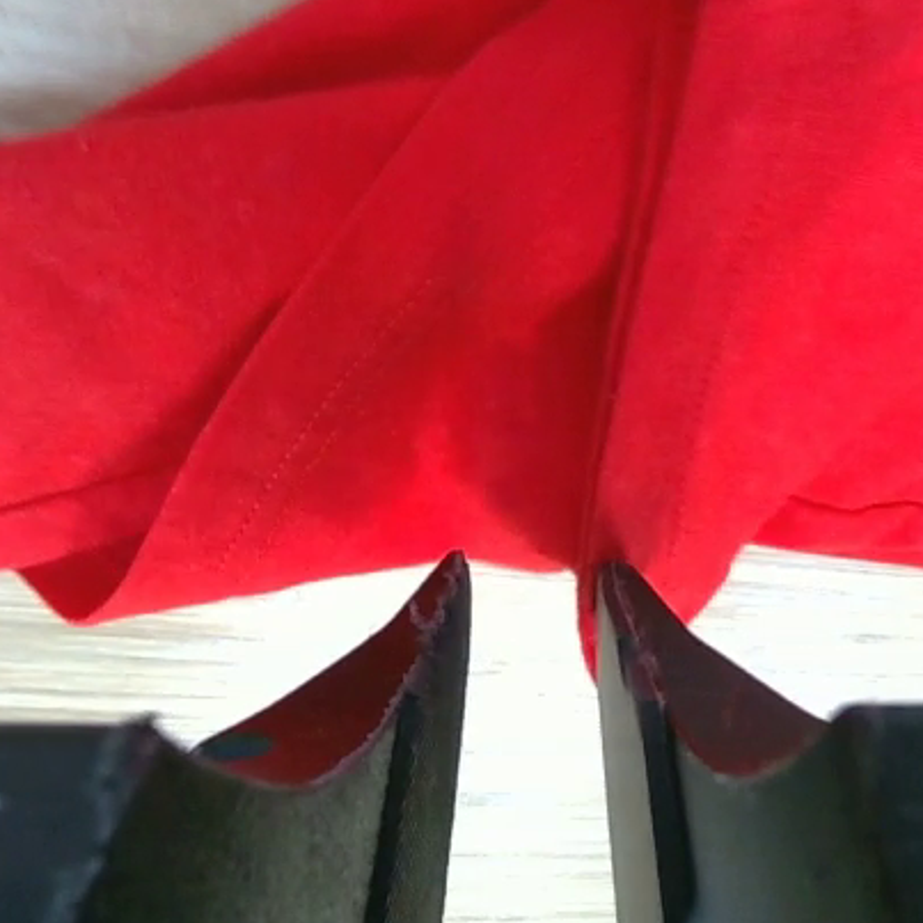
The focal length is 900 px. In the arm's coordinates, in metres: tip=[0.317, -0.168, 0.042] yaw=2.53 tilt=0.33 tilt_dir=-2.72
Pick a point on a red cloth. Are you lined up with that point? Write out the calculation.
Red cloth: at (656, 239)
Spot straight below the gripper: (519, 504)
Gap right in the picture ~ 0.022 m
Gap up in the picture ~ 0.050 m
Picture right, in the arm's axes = (cos(yaw), sin(yaw)) = (cos(2.53), sin(2.53)) = (-0.819, 0.574)
Picture up, in the arm's axes = (-sin(yaw), cos(yaw)) = (-0.574, -0.819)
Move = gap right * picture right + gap up * picture up = 0.022 * (-0.819, 0.574) + 0.050 * (-0.574, -0.819) = (-0.047, -0.028) m
Target = tip + move = (0.317, -0.168) + (-0.047, -0.028) = (0.270, -0.196) m
Distance to move = sqrt((-0.047)**2 + (-0.028)**2) = 0.055 m
Lined up (within 0.02 m)? 0.055 >= 0.02, so no
